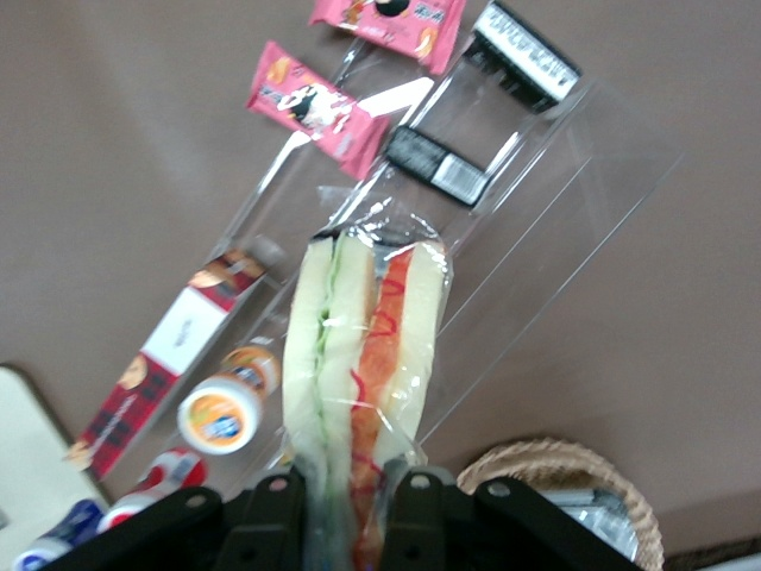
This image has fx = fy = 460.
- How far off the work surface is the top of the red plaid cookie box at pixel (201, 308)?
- Its top is 11.2cm up.
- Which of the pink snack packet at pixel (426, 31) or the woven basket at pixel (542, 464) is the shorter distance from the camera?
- It's the pink snack packet.
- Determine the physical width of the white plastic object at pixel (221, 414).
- I'd say 6.0cm.
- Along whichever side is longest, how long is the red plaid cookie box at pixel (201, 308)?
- About 25.3cm, I think.
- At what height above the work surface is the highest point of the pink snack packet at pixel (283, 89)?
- Its top is 6.7cm up.
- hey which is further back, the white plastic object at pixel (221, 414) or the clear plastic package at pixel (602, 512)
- The clear plastic package is the farther one.
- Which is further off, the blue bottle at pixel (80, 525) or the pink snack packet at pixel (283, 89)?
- The blue bottle, I'd say.
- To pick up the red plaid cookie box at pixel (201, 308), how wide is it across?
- Best guess: 4.1cm.
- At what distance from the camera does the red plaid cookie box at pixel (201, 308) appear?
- 37.6cm from the camera.
